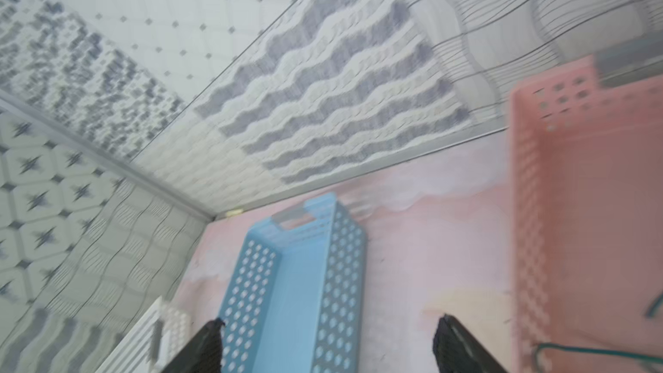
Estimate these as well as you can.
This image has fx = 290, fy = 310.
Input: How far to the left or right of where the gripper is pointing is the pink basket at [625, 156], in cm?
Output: Right: 26.7 cm.
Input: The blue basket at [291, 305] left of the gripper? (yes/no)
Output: Yes.
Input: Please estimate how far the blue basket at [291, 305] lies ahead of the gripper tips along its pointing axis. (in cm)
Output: About 24.8 cm.
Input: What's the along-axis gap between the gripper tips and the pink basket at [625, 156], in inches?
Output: About 7.0 in.
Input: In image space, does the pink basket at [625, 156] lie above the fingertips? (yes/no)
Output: Yes.
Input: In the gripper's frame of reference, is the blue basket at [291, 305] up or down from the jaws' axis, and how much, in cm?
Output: Down: 28.9 cm.
